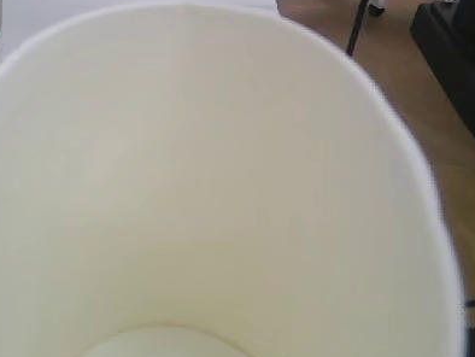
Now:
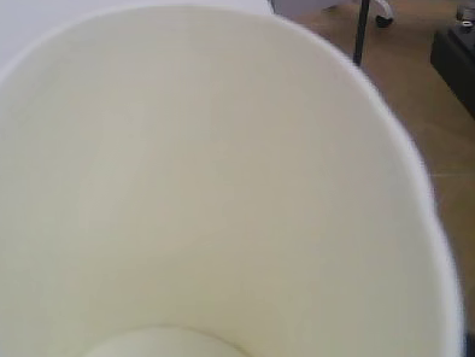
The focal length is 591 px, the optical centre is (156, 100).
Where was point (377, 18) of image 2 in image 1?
[370, 7]
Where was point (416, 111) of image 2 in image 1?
[396, 101]
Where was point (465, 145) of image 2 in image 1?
[439, 138]
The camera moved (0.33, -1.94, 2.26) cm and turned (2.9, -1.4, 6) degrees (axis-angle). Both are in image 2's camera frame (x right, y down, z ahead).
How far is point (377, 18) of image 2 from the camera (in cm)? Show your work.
Match in image 1: (370, 7)
Lens distortion: small
With the camera's turn undone = (370, 7) rotated by (-2.9, 1.4, -6) degrees = (375, 14)
Parallax in y = 14 − 18 = -4 px, too small to triangulate
Depth by eye ≈ 239.6 cm
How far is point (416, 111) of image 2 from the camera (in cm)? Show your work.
Match in image 1: (396, 101)
Lens distortion: small
With the camera's turn undone = (396, 101) rotated by (-2.9, 1.4, -6) degrees = (413, 105)
Parallax in y = 105 − 111 = -6 px, too small to triangulate
Depth by eye ≈ 186.5 cm
